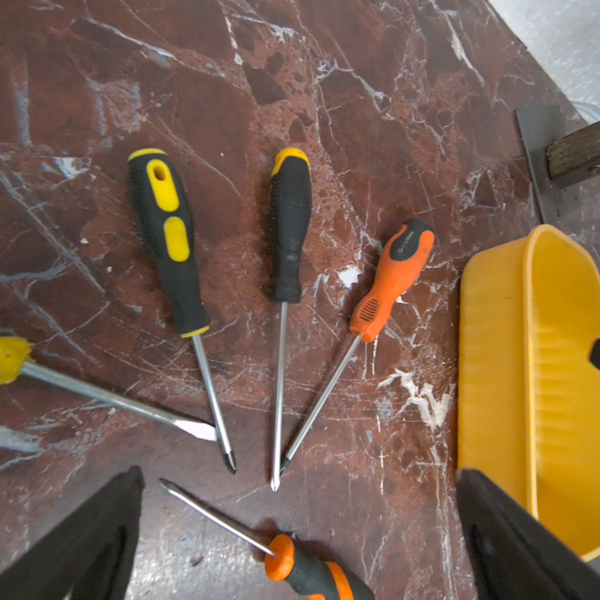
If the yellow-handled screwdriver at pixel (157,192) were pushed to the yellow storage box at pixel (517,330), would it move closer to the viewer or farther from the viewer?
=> Farther.
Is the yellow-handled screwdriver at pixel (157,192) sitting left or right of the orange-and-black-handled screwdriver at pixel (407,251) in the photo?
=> Left.
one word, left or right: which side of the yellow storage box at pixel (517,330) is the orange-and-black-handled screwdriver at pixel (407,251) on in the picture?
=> Left.
